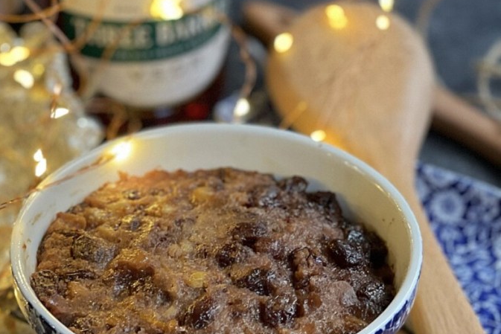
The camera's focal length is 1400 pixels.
How far does the green and white bottle label lie from the point of view of this shot?
Answer:
approximately 64.4 centimetres
